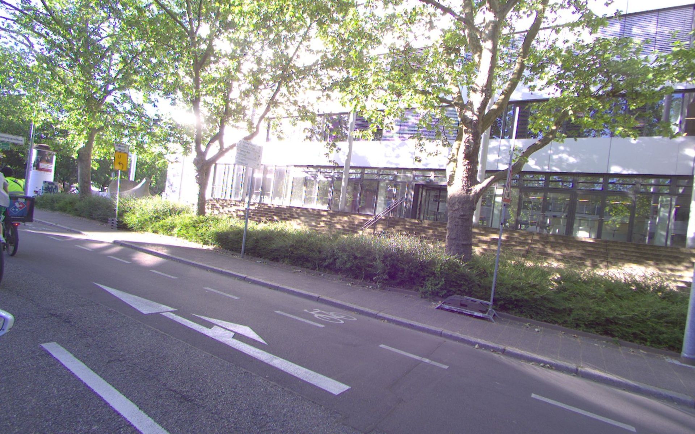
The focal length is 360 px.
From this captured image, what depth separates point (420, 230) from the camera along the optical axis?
16662mm

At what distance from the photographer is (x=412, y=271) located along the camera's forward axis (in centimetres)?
851

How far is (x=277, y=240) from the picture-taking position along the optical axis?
11282 millimetres

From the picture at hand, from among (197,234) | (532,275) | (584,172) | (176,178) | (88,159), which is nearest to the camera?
(532,275)

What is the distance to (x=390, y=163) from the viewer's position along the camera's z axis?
2325 cm

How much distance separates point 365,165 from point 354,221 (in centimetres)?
687

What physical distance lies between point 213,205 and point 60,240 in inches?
548

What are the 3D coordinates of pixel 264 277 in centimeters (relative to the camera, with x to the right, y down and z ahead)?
(-208, 122, 882)

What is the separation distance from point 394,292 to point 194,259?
576cm

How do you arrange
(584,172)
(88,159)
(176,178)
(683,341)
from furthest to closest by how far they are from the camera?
(176,178)
(88,159)
(584,172)
(683,341)

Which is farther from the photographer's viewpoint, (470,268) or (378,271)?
(378,271)

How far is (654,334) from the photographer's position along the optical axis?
6280 millimetres

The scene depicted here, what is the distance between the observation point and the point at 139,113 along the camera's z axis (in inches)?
827

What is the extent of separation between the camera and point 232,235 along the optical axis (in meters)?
12.4

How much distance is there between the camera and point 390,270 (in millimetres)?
8800

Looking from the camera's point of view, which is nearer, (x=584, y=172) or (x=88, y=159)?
(x=584, y=172)

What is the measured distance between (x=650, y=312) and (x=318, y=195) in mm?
25421

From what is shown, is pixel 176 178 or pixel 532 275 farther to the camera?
pixel 176 178

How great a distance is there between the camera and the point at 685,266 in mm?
11761

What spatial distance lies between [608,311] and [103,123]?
24673 mm

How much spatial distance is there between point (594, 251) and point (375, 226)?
334 inches

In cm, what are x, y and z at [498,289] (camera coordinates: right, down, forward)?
(319, 130, 763)

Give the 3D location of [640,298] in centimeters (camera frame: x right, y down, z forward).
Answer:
(573, 136, 701)
